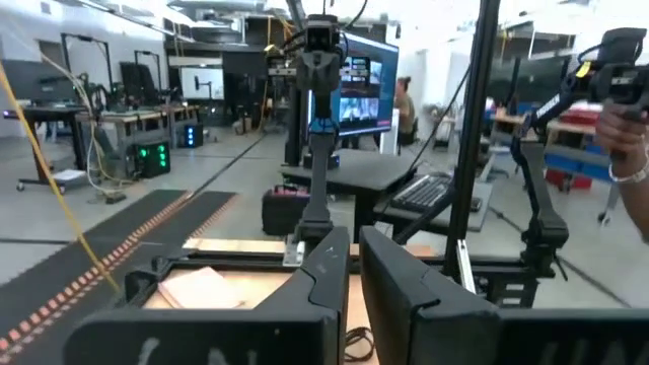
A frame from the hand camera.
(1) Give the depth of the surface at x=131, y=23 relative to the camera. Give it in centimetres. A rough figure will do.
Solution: Estimated at 514 cm.
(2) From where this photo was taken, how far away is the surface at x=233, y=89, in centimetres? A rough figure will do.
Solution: About 616 cm.
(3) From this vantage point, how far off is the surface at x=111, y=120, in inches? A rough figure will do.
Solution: I'd say 164 in.
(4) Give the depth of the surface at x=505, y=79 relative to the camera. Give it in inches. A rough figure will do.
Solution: 216 in.
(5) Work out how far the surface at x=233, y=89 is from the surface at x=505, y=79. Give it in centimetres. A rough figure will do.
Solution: Around 480 cm, point to point.
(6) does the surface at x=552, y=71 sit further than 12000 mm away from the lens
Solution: no
